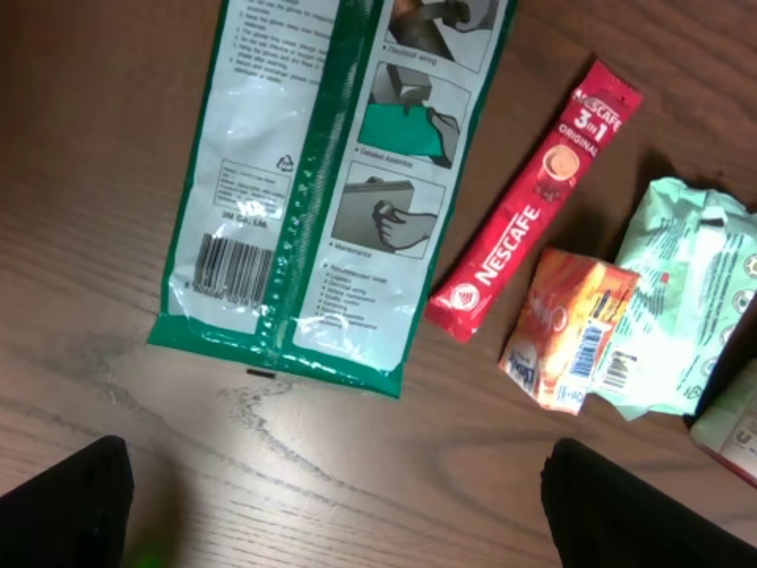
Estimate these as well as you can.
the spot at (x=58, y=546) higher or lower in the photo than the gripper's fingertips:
lower
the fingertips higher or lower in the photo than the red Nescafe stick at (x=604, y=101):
lower
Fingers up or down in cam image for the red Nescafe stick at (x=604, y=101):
up
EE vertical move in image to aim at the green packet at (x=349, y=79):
up
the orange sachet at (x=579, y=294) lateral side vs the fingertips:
right
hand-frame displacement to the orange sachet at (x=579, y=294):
right by 11.4 cm, down by 3.6 cm, forward by 13.9 cm
